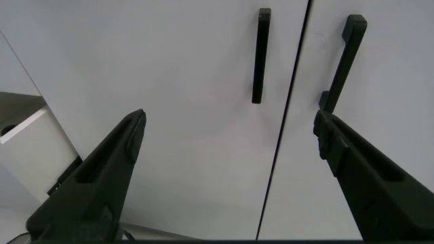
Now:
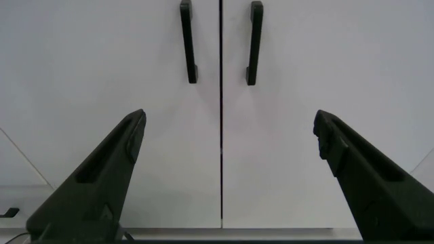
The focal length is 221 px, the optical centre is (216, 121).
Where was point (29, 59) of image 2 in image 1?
[90, 60]
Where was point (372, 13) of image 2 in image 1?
out of view
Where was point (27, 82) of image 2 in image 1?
[85, 81]
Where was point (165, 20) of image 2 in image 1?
[238, 30]
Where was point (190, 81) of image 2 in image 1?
[253, 101]
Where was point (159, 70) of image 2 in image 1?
[219, 83]
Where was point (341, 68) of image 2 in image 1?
out of view
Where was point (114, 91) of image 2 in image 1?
[167, 100]
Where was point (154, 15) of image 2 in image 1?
[226, 23]
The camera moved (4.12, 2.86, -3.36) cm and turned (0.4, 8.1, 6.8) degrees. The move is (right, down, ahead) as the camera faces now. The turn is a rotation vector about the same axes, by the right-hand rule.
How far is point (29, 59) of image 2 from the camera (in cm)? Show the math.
Same point in image 1: (90, 60)
Lens distortion: small
Without the rotation = (90, 60) rotated by (-0.4, -8.1, -6.8) degrees = (38, 74)
Shift in y = 74 − 59 = 15 px
Pixels from centre = 74 − 121 = -47 px
Depth = (focal length × move down − pixels from centre × move ahead) ÷ shift = (221 × 2.86 − (-47) × (-3.36)) ÷ 15 = (632.06 − 157.92) ÷ 15 = 474.14 ÷ 15 = 31.6 cm
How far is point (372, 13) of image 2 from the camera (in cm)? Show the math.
Same point in image 1: out of view, so can't triangulate
Depth ≈ 25.7 cm
